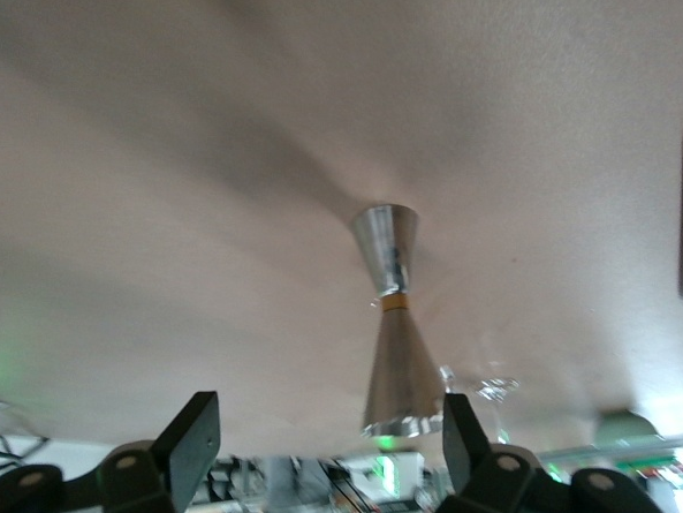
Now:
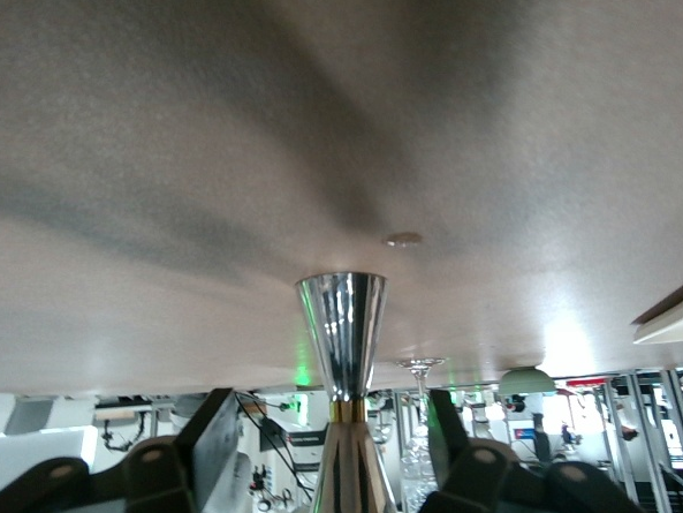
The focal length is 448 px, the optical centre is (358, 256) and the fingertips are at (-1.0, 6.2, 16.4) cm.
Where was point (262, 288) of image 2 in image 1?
[326, 234]
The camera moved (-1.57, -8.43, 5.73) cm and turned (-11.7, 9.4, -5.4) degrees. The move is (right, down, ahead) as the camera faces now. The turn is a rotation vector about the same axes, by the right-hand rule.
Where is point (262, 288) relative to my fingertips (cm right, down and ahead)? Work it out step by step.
In image 1: (326, 234)
Lens distortion: small
Corrected for the turn = (326, 234) rotated by (11.7, -9.4, 5.4) degrees = (255, 131)
Disparity in y = 131 - 288 = -157 px
Pixels from centre = 131 - 256 = -125 px
Depth = (focal length * move down - pixels from centre * move ahead) / disparity = (448 * (-8.43) - (-125) * 5.73) / (-157) = (-3776.64 - (-716.25)) / (-157) = -3060.39 / (-157) = 19.5 cm
Right of the camera = (x - centre x) * depth / focal length = (262 - 358) * 19.5 / 448 = -4.2 cm
Down from the camera = (y - centre y) * depth / focal length = (288 - 256) * 19.5 / 448 = 1.4 cm
Offset = (right, down, depth) - fingertips = (-4.2, 1.4, 19.5) - (-1.0, 6.2, 16.4) = (-3.2, -4.8, 3.1) cm
Would closing now pinch that exact spot? no
